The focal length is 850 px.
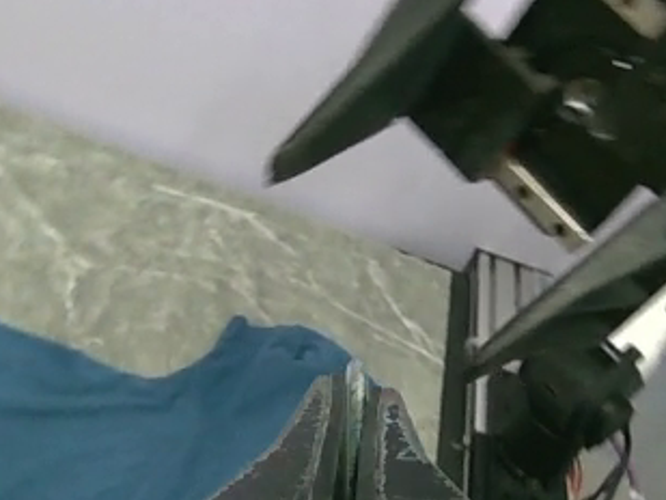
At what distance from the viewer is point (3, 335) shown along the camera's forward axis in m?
0.63

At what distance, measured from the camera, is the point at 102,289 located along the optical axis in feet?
2.29

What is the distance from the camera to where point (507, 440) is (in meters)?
0.67

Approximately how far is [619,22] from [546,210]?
0.07 m

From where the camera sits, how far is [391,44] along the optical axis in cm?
27.9

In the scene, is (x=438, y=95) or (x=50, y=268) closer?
(x=438, y=95)

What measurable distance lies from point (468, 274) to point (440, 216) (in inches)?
2.76

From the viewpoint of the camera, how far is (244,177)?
0.91m

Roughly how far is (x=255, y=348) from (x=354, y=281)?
0.524 ft

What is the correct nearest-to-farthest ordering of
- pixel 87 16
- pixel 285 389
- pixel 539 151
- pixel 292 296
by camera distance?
pixel 539 151
pixel 285 389
pixel 292 296
pixel 87 16

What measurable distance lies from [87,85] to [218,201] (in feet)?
0.60

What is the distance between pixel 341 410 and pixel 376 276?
70.3 centimetres

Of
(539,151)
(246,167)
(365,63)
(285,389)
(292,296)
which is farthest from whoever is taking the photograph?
(246,167)

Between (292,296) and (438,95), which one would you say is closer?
(438,95)

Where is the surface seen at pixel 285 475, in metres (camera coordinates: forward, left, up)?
(0.100, 0.006, -0.027)

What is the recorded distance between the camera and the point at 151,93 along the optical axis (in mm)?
876

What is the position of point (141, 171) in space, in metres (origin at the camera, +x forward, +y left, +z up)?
(0.844, 0.185, 0.075)

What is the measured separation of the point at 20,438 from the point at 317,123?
1.252 feet

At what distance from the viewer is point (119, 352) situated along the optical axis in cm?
65.1

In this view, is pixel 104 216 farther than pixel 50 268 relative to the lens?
Yes

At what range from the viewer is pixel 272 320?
734 mm

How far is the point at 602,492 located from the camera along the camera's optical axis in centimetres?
68.1

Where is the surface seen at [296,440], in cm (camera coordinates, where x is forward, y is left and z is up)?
(11.4, 0.5, -2.6)
